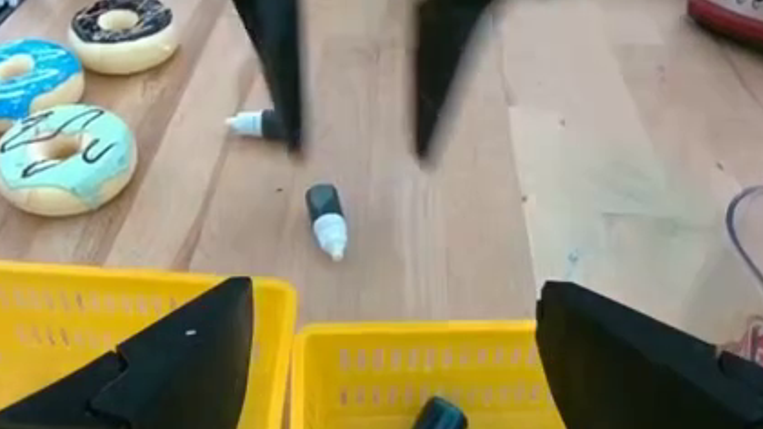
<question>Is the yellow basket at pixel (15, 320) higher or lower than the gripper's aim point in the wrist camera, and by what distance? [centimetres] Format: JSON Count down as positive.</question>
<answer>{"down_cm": 8.9}</answer>
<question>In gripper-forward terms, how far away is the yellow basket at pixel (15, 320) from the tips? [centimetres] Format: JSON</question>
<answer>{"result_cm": 13.4}</answer>
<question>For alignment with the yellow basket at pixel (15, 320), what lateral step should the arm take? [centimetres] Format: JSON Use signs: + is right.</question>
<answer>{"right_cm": -15.7}</answer>
